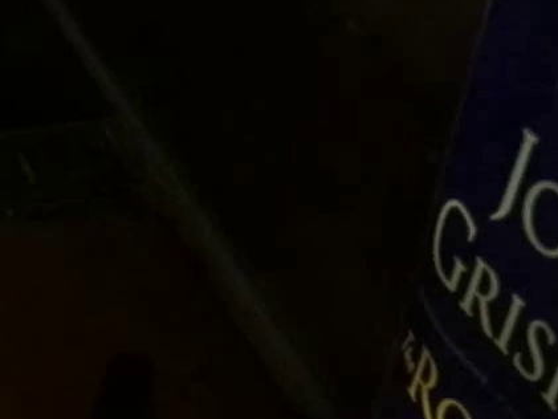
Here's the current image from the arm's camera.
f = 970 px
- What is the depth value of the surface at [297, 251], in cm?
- around 35.3 cm
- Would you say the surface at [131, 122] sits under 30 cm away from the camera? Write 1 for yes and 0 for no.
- 0
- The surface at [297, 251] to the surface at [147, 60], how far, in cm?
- around 12.8 cm
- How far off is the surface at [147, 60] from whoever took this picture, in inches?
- around 16.9 in
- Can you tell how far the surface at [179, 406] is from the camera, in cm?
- around 35.0 cm
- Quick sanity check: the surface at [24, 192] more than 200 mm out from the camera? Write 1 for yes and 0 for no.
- 1
